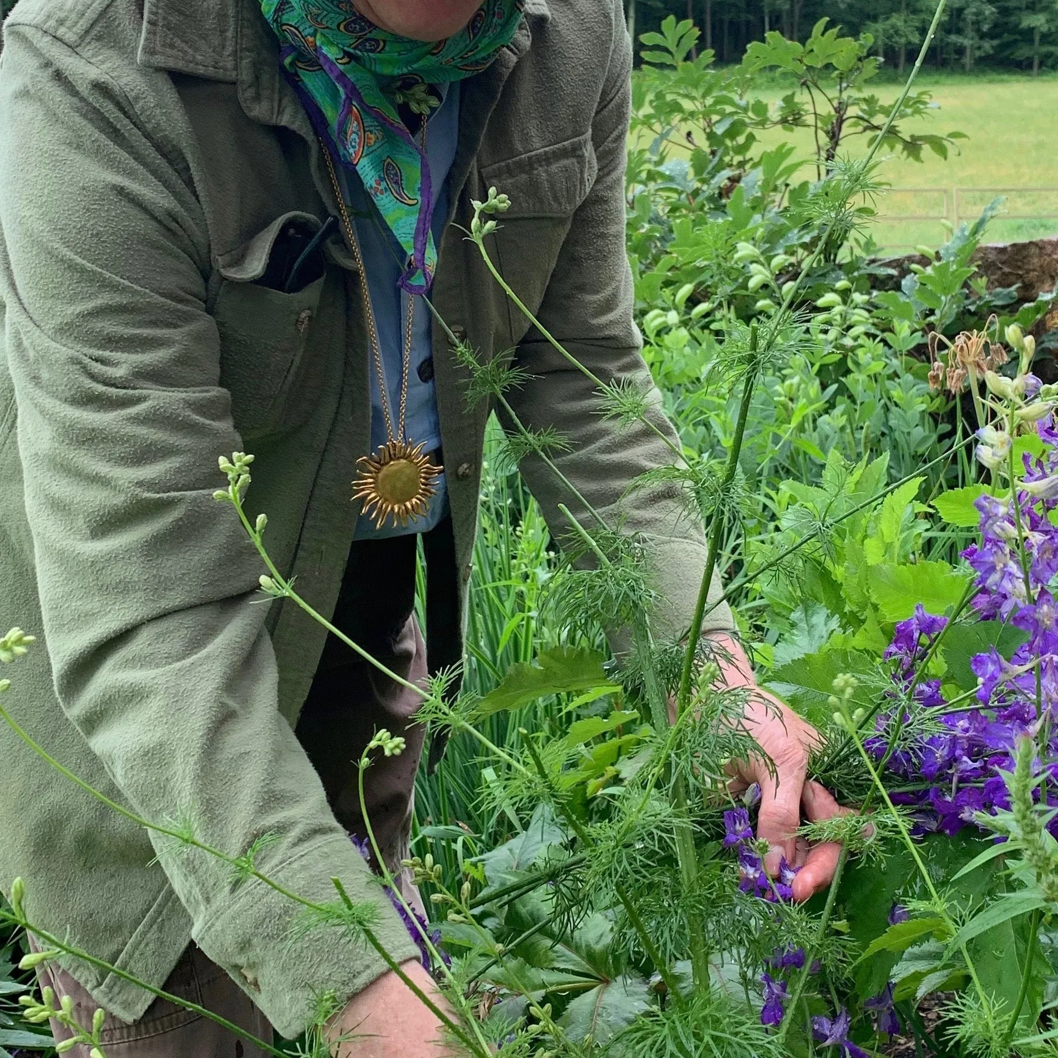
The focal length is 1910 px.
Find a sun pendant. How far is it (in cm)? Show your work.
Pixel: (395, 483)
Endpoints: (365, 513), (424, 453)
Apparent span = √((424 - 365)² + (513 - 453)²) = 84 px
Actual span ≈ 6.7 cm
Depth = focal length × actual span / apparent span = 1910 × 6.7 / 84 = 152.3 cm
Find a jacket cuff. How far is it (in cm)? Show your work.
Pixel: (296, 949)
Endpoints: (228, 972), (385, 896)
Apparent span = √((385 - 228)² + (972 - 896)²) = 174 px
Actual span ≈ 10.6 cm
Depth = focal length × actual span / apparent span = 1910 × 10.6 / 174 = 116.4 cm
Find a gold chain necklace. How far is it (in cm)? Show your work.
Pixel: (396, 457)
Endpoints: (323, 143), (402, 523)
Apparent span = √((402 - 323)² + (523 - 143)²) = 388 px
Actual span ≈ 30.7 cm
Depth = focal length × actual span / apparent span = 1910 × 30.7 / 388 = 151.1 cm
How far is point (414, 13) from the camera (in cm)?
129.8
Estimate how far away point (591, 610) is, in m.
1.258
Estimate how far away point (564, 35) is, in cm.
153.3
